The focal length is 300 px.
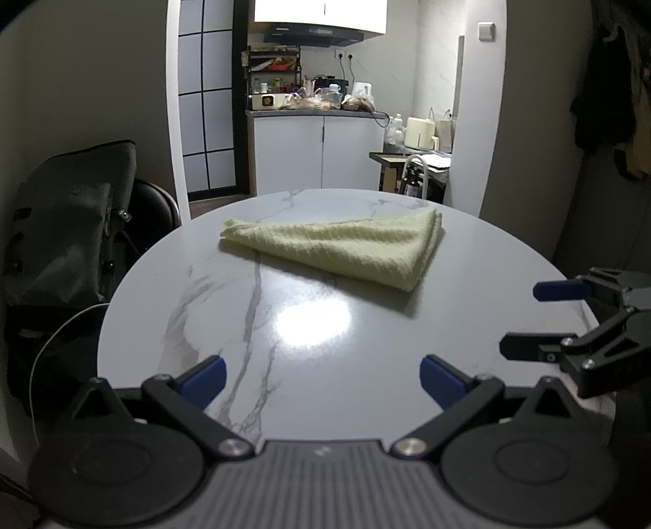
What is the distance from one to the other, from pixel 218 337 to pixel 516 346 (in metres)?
0.21

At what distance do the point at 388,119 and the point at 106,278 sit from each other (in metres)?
2.12

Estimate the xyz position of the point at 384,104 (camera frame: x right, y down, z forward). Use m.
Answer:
(0.557, -1.647, 2.302)

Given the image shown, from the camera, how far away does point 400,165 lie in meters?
1.48

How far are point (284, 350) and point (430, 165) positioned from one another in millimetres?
1346

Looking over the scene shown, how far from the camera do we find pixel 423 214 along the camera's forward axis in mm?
400

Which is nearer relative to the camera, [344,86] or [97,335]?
[97,335]

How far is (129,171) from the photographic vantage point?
21.50 inches

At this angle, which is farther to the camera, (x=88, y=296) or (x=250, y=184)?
(x=250, y=184)

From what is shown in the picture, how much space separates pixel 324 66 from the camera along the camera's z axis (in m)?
1.98

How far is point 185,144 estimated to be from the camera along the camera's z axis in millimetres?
2082

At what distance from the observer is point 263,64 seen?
1.80m

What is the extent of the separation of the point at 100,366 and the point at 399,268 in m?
0.27

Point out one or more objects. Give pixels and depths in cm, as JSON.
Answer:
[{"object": "pale yellow towel", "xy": [345, 248], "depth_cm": 29.6}, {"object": "dark backpack", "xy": [68, 228], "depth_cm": 45.1}, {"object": "chair", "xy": [156, 211], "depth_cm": 61.7}, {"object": "round white marble table", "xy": [285, 325], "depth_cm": 23.9}]

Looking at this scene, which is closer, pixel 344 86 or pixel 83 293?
pixel 83 293

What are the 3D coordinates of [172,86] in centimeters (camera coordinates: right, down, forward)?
(-43.5, -58.1, 64.4)

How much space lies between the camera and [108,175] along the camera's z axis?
516mm

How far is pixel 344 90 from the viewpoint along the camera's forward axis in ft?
6.40
